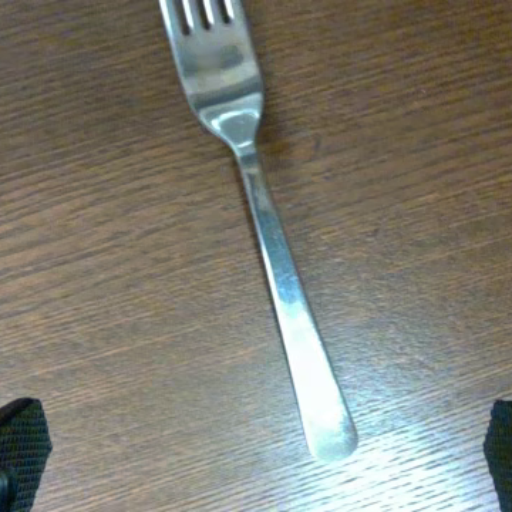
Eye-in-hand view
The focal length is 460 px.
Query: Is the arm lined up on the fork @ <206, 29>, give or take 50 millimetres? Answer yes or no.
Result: no
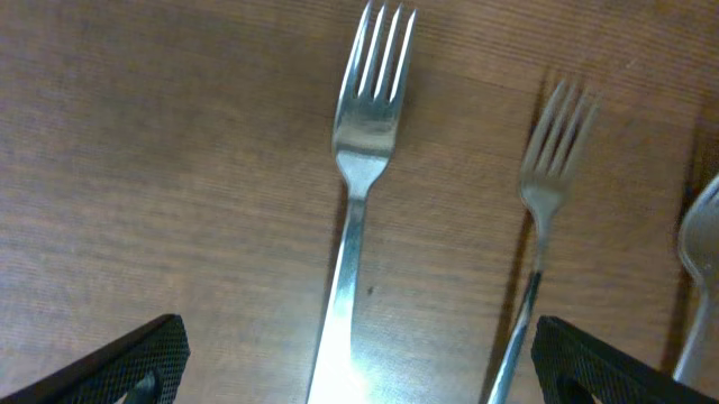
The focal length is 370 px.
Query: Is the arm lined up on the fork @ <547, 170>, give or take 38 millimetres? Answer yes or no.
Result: no
